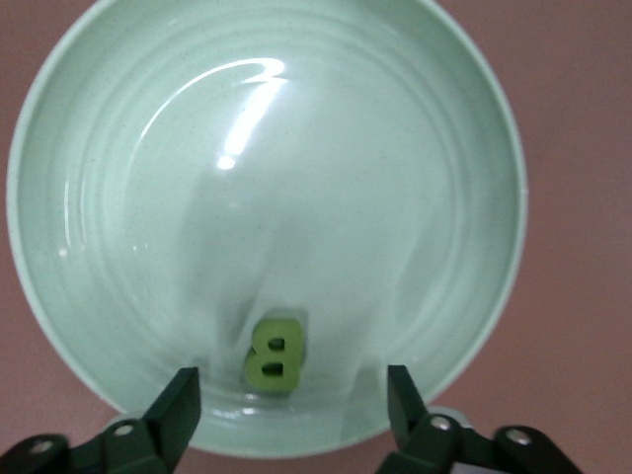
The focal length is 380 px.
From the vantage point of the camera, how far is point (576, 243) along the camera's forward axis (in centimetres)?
19.6

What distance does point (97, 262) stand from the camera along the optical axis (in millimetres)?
157

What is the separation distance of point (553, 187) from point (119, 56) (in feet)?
0.662

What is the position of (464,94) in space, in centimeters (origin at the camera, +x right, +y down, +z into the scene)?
(6.1, -6.0, 15.7)

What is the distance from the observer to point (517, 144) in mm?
154

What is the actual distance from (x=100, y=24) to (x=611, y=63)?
0.734ft

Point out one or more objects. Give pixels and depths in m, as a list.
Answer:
- pale green plate (118,197): 0.157 m

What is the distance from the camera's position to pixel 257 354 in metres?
0.171

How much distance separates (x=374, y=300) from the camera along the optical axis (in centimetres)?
18.0

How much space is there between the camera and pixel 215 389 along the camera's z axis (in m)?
0.171

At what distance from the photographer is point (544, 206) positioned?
19.1 cm

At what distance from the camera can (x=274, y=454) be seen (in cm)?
16.1

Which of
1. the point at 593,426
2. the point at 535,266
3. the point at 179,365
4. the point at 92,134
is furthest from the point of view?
the point at 593,426

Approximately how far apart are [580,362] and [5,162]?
294 mm

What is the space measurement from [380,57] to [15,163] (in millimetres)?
143

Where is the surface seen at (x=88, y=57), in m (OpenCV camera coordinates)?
(-0.081, -0.064, 0.134)

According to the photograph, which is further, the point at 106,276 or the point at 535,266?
the point at 535,266
